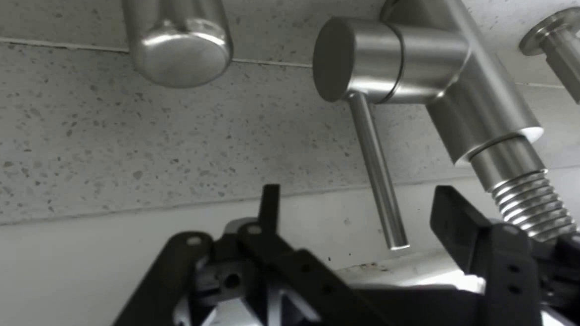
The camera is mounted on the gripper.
Which is nearer in depth, the surface at [541, 122] or the surface at [57, 3]? Format: JSON
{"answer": "surface at [57, 3]"}
What's the depth to the surface at [168, 302]? (Unit: inches) Format: JSON
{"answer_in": 3.4}
How far apart are the surface at [168, 302] and the surface at [57, 3] in real space, point to point? (Unit: inches) Format: JSON
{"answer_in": 6.7}
How far is the surface at [496, 122] from where the picture was taken? (Unit: inches) Format: JSON
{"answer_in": 7.5}
Tell me the distance from the viewpoint to the surface at [514, 231]. (Unit: inches) Format: JSON
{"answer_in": 4.7}
